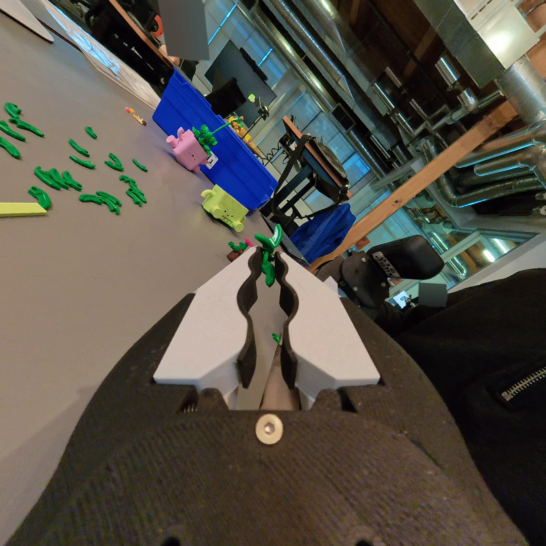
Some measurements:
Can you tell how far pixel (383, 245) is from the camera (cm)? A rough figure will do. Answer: approximately 27 centimeters
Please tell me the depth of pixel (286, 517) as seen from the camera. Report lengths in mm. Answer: approximately 39 millimeters
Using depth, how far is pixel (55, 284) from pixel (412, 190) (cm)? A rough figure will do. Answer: approximately 317 centimeters
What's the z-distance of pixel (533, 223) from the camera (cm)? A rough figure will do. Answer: approximately 262 centimeters
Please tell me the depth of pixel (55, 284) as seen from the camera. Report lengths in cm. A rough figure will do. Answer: approximately 12 centimeters
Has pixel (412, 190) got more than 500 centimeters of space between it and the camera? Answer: no
